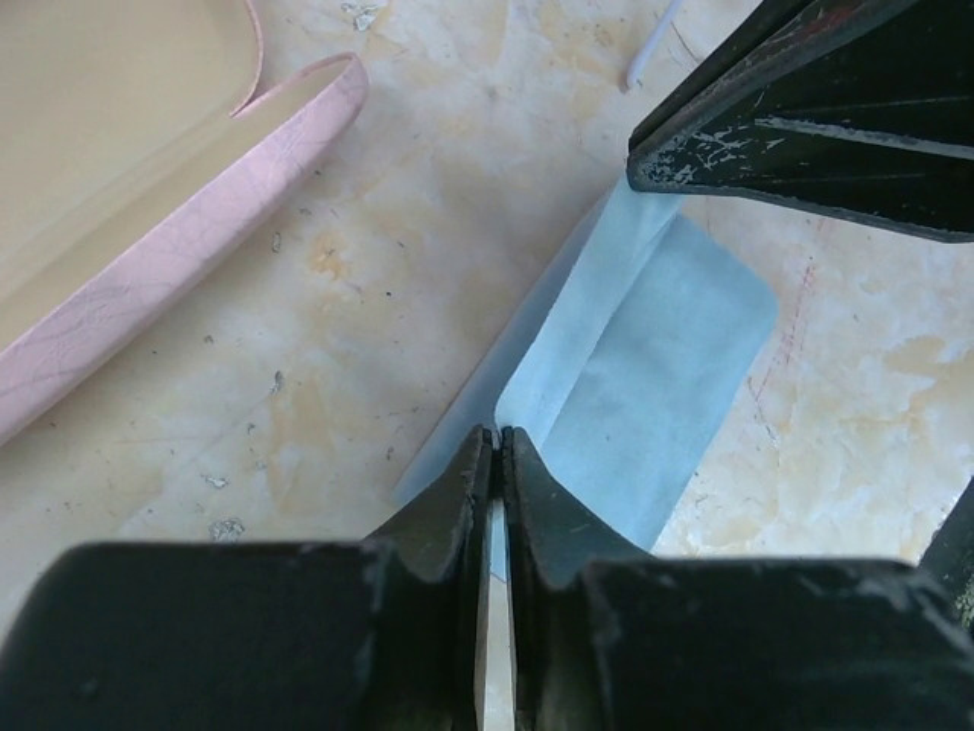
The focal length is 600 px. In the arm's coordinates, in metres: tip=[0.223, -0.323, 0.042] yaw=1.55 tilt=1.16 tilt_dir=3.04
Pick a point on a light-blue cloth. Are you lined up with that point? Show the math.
Light-blue cloth: pixel (620, 364)
Going straight down, the gripper lands at: (481, 457)
Gap right in the picture ~ 0.044 m
Gap up in the picture ~ 0.030 m
Picture right, in the arm's axes = (cos(yaw), sin(yaw)) = (cos(1.55), sin(1.55)) = (0.021, 1.000)
Picture up, in the arm's axes = (-sin(yaw), cos(yaw)) = (-1.000, 0.021)
Move = gap right * picture right + gap up * picture up = 0.044 * (0.021, 1.000) + 0.030 * (-1.000, 0.021) = (-0.029, 0.045) m
Target = tip + move = (0.223, -0.323) + (-0.029, 0.045) = (0.194, -0.278) m
Length of the move = sqrt((-0.029)**2 + 0.045**2) = 0.054 m
Lined up (within 0.02 m)? 0.054 >= 0.02, so no
